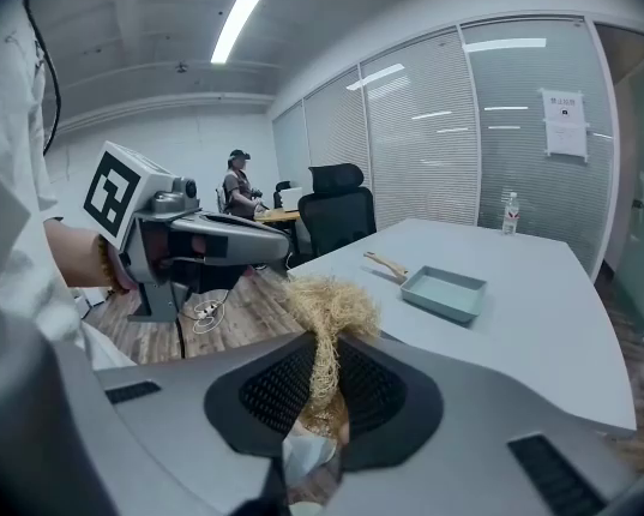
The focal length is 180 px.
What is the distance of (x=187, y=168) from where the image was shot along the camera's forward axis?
213.6 cm

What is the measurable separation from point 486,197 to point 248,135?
123.92 inches

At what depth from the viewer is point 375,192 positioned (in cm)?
159.2

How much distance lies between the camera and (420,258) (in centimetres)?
53.8

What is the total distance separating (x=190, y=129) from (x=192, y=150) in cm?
33.9

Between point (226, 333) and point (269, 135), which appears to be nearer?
point (226, 333)

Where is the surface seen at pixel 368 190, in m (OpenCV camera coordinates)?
(0.245, -0.357, 0.899)

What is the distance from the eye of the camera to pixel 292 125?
2.146 meters

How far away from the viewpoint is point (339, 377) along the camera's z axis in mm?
104

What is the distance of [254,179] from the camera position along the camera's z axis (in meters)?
2.681

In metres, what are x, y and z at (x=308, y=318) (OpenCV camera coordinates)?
(-0.008, 0.038, 0.113)

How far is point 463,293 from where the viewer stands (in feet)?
1.153

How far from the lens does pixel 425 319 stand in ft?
1.019

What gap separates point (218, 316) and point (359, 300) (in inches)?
62.40

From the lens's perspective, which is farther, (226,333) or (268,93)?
(268,93)

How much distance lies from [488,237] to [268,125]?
129.07 inches

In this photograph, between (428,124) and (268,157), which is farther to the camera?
(268,157)

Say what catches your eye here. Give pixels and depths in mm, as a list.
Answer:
- straw-coloured fibre scrubber (330, 310): 111 mm
- pan (445, 293): 369 mm
